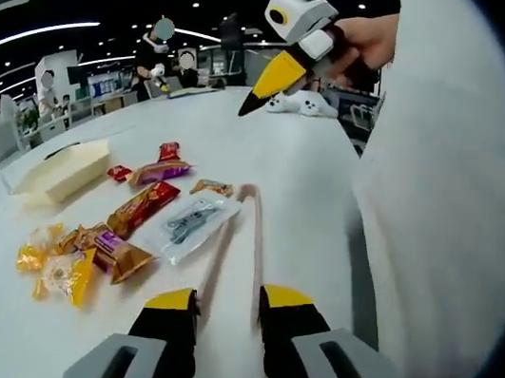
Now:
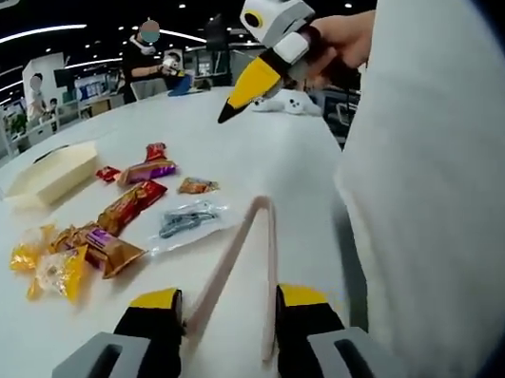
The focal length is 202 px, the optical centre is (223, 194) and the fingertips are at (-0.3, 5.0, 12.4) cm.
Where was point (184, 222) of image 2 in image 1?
[197, 227]
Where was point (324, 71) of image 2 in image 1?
[346, 71]
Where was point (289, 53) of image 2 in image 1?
[315, 49]
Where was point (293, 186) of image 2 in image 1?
[307, 190]
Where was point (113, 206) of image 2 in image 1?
[124, 208]
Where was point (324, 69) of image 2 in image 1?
[346, 69]
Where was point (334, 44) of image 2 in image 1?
[356, 44]
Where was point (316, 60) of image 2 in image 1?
[339, 58]
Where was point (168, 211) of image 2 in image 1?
[181, 214]
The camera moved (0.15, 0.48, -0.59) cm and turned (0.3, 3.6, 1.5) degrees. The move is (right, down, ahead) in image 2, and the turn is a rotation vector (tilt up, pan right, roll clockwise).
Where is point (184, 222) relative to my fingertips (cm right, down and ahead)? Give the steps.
Same point in image 1: (197, 227)
Lens distortion: small
With the camera's turn undone = (197, 227) rotated by (-0.3, -3.6, -1.5) degrees = (185, 229)
Parallax in y = 229 - 222 = 7 px, too small to triangulate
Estimated depth ≈ 16.2 cm
Right of the camera = (x - centre x) * depth / focal length = (184 - 223) * 16.2 / 202 = -3.1 cm
Down from the camera = (y - centre y) * depth / focal length = (222 - 194) * 16.2 / 202 = 2.2 cm
Offset = (right, down, depth) - fingertips = (-3.1, 2.2, 16.2) - (-0.3, 5.0, 12.4) = (-2.8, -2.8, 3.8) cm
Between the fingers? no
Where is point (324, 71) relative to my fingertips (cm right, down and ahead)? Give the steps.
Same point in image 1: (346, 71)
Lens distortion: too large to triangulate
Estimated depth ≈ 18.5 cm
Right of the camera ≈ 12.0 cm
Down from the camera ≈ -14.6 cm
Offset = (right, down, depth) - fingertips = (12.0, -14.6, 18.5) - (-0.3, 5.0, 12.4) = (12.3, -19.6, 6.1) cm
Between the fingers? no
